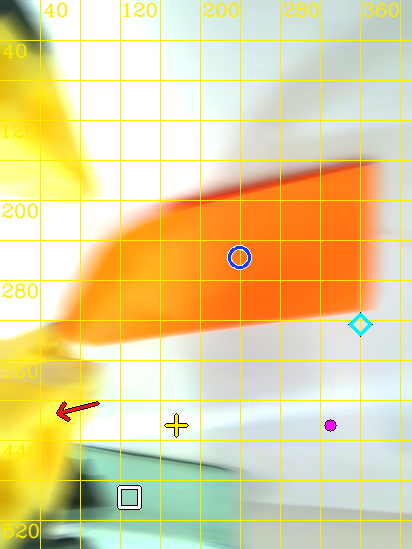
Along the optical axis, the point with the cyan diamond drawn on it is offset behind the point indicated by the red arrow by 0.159 m.
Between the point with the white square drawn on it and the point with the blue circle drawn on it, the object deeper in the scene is the point with the white square drawn on it.
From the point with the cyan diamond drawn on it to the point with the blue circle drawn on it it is 0.101 m.
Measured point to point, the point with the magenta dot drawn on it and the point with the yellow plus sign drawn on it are 0.160 m apart.
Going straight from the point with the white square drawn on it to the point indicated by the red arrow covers 0.403 m.
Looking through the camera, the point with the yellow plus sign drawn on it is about 0.361 m away.
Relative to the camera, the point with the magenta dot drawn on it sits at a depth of 0.338 m.
